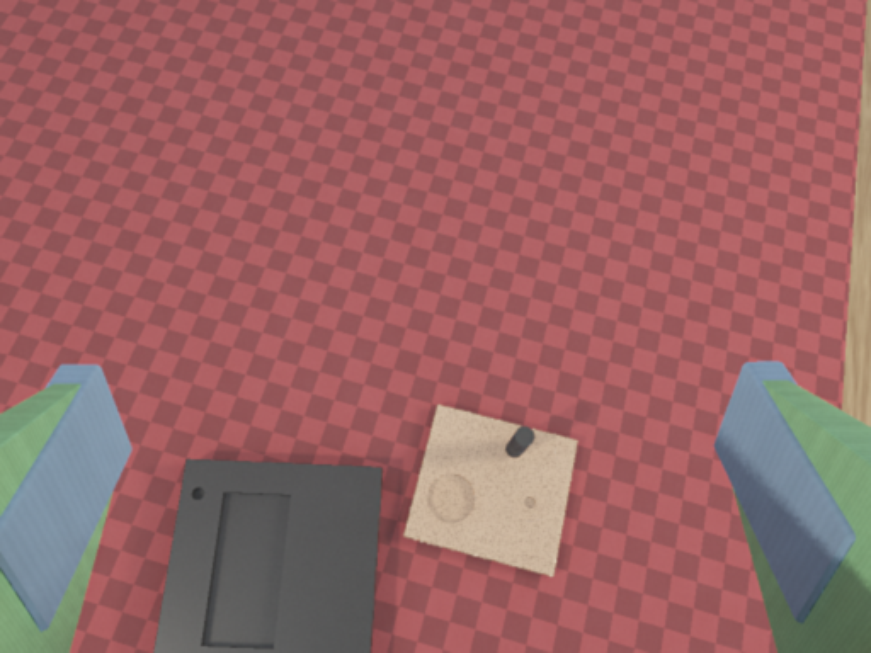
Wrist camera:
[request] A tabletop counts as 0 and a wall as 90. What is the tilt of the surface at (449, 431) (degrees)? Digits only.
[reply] 0
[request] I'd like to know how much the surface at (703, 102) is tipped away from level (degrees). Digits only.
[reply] 0
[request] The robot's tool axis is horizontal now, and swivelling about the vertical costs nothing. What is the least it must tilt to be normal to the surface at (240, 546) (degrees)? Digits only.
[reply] 90
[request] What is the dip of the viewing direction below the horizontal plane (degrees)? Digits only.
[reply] 69
